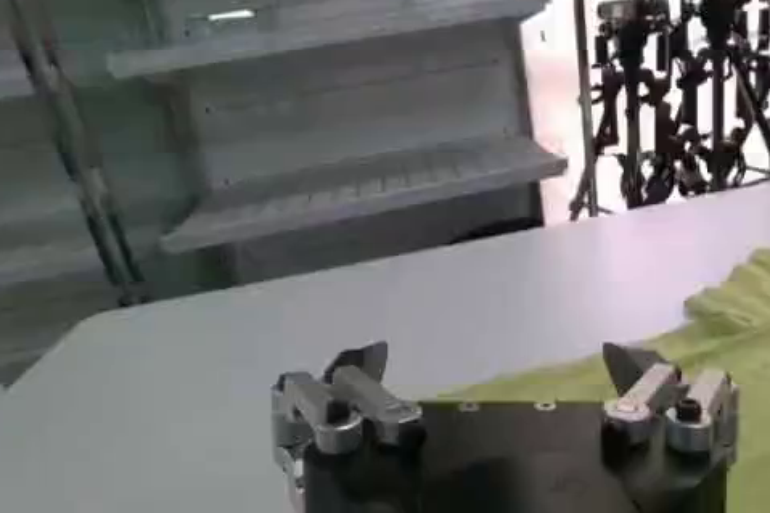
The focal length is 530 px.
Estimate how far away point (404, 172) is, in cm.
131.6
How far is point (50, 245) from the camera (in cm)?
117.6
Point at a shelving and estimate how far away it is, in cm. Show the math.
Pixel: (322, 195)
Endpoints: (183, 223), (545, 151)
Span in the image = √((545 − 183)² + (223 − 151)²) = 369 px
True span ≈ 86.5 cm
Distance from the camera = focal length × true span / span in the image = 530 × 86.5 / 369 = 124.2 cm
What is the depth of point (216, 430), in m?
0.400
